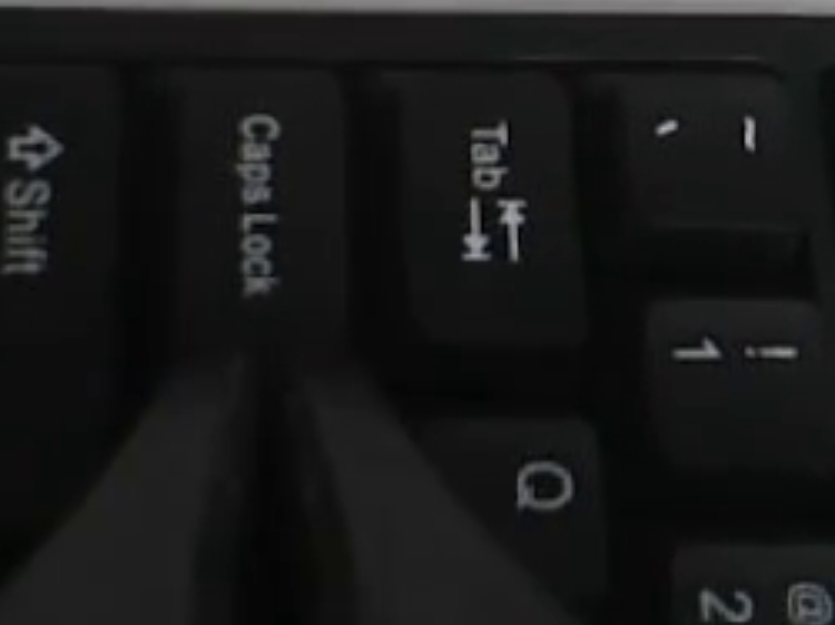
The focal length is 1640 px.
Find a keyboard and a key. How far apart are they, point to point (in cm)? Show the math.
Keyboard: at (756, 315), depth ≈ 13.2 cm
Key: at (258, 138), depth ≈ 13.5 cm
Offset across the image ≈ 4.2 cm
Depth offset = 13.5 - 13.2 = 0.3 cm
Total distance = sqrt(offset across the image^2 + depth offset^2) = sqrt(4.2^2 + 0.3^2) = 4.2 cm
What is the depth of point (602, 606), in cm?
12.4
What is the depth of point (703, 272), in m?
0.134
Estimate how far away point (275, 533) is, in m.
0.102
